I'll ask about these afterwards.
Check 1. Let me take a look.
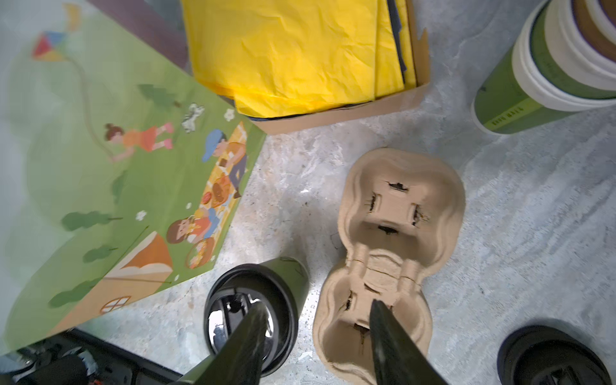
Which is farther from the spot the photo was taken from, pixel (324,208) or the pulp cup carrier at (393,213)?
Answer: pixel (324,208)
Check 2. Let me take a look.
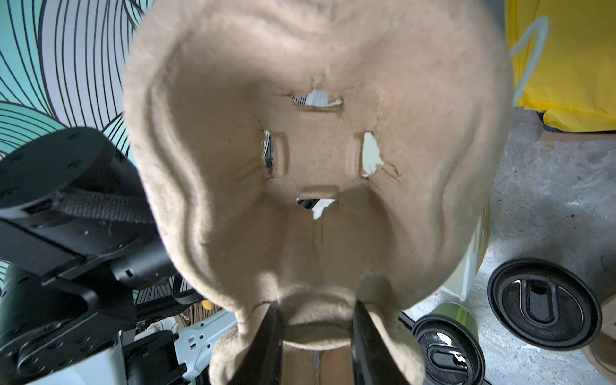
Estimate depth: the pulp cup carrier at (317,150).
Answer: 9.8 cm
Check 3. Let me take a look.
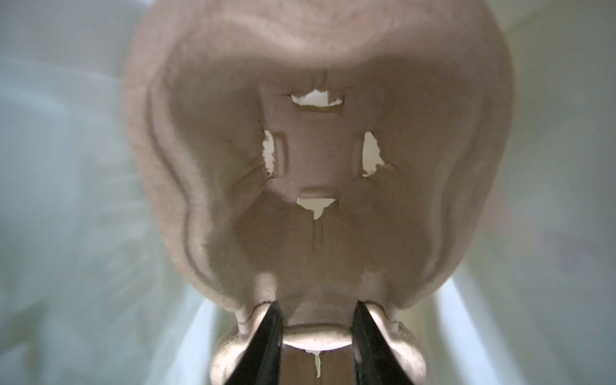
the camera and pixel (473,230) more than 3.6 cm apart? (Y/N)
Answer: Y
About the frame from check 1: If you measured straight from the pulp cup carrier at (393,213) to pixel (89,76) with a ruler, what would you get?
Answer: 25.9 cm
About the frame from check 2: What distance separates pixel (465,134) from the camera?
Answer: 6.2 cm
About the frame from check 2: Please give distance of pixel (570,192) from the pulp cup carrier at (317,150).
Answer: 41.0 cm
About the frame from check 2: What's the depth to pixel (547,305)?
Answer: 22.8 cm
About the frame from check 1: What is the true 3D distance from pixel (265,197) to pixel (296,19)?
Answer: 21.2 cm
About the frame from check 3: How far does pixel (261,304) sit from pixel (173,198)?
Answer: 5.1 cm
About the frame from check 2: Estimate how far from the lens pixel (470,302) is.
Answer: 36.7 cm
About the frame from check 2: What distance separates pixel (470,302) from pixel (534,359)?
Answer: 9.5 cm
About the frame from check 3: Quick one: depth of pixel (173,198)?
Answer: 7.4 cm
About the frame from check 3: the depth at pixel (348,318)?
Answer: 8.3 cm
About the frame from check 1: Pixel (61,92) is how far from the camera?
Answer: 11.7 cm
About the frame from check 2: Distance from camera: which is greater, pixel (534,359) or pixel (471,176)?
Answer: pixel (534,359)
